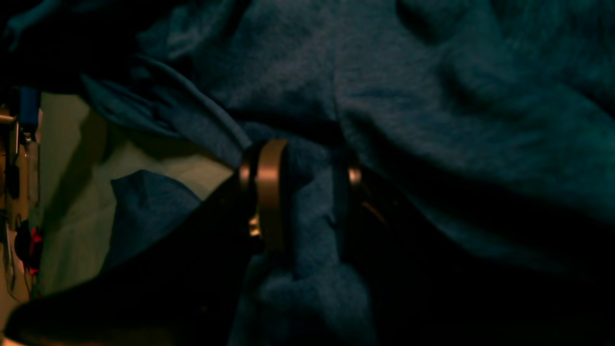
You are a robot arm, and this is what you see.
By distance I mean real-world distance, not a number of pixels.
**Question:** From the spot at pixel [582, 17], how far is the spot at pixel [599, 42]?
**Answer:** Around 0.9cm, point to point.

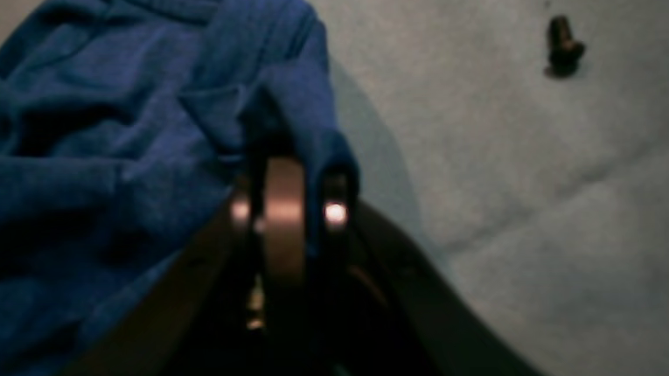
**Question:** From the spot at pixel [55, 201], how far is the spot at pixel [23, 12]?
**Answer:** Around 11.9cm, point to point.

